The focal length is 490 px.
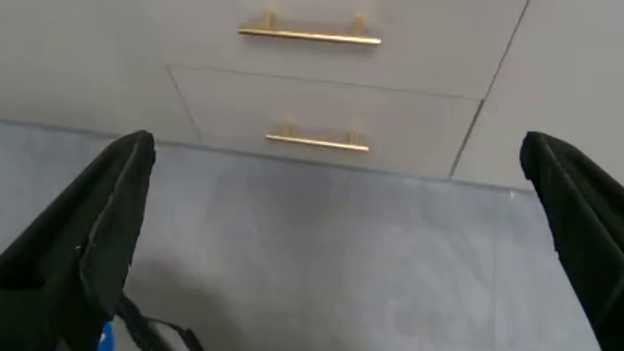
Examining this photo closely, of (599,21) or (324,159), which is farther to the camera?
(324,159)

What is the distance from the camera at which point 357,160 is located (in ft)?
2.635

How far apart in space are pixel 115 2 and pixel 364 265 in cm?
53.6

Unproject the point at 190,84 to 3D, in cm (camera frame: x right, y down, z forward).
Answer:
(-16.8, -12.5, 66.3)

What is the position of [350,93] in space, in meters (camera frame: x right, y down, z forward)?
(0.047, -0.105, 0.619)

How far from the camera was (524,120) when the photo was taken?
0.605 m

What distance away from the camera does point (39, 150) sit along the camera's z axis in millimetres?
936

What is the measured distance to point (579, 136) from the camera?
2.033 ft

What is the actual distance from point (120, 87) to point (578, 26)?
59.2cm

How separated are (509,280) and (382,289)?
20.2 centimetres

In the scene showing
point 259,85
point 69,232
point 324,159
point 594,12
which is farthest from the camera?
point 324,159

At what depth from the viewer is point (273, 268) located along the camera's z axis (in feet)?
2.699

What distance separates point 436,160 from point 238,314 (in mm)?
401

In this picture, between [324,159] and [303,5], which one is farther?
[324,159]

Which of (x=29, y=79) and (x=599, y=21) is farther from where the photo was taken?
(x=29, y=79)

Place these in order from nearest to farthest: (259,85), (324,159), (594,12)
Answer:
(594,12) → (259,85) → (324,159)

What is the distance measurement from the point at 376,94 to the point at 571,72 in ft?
0.711

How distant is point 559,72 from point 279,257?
0.508 m

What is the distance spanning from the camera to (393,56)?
0.539m

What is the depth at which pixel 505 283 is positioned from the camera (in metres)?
0.787

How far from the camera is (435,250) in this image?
812 mm

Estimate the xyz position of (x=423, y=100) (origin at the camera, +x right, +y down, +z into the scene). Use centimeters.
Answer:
(13.7, -9.3, 60.6)

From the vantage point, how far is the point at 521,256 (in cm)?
80.0
